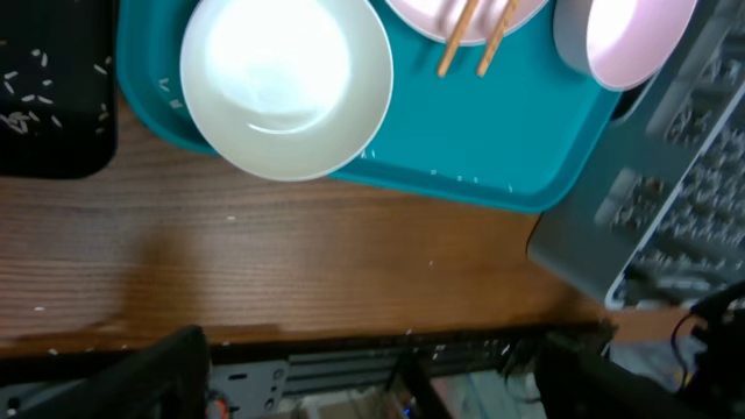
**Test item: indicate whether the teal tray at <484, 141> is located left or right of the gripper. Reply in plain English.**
In this image, the teal tray at <484, 141> sits on the gripper's right.

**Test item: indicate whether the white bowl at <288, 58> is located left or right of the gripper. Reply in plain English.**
In this image, the white bowl at <288, 58> sits on the gripper's left.

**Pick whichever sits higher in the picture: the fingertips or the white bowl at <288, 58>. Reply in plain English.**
In the picture, the white bowl at <288, 58> appears higher than the fingertips.

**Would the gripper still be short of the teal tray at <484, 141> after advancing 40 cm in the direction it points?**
Nope.

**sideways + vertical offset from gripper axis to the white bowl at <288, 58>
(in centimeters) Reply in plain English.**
To center the white bowl at <288, 58> on the tool axis, the gripper moves 5.5 cm to the left and 5.3 cm up.

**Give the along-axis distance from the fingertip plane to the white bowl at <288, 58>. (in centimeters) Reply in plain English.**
The axial distance from the jaws to the white bowl at <288, 58> is 19.3 cm.

